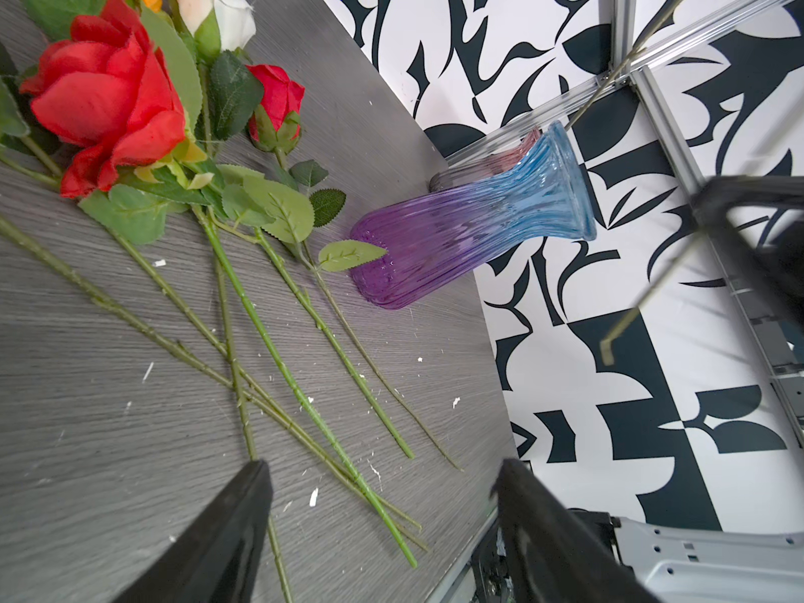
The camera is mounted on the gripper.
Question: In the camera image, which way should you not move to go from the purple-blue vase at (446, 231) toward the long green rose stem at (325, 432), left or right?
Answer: Right

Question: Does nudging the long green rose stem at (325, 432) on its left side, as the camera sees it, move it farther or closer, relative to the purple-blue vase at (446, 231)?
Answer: Closer

